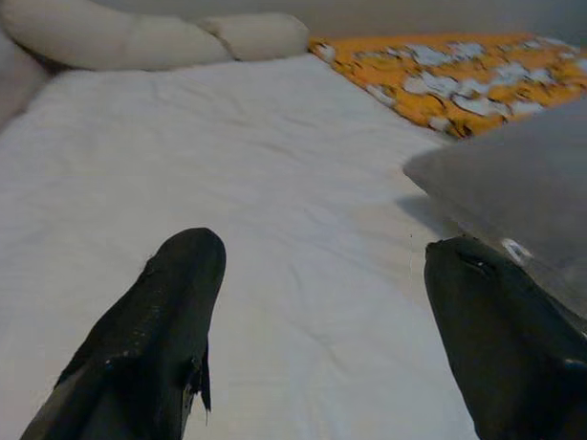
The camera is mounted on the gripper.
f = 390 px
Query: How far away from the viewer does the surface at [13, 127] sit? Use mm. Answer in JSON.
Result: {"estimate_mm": 661}
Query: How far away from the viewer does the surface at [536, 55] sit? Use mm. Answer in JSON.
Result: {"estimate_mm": 1054}
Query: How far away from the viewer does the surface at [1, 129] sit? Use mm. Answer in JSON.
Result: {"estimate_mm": 652}
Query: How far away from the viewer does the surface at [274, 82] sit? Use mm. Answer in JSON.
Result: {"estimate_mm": 865}
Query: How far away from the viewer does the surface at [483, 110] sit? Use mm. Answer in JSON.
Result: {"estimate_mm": 713}
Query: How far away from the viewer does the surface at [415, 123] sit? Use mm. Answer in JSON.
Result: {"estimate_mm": 688}
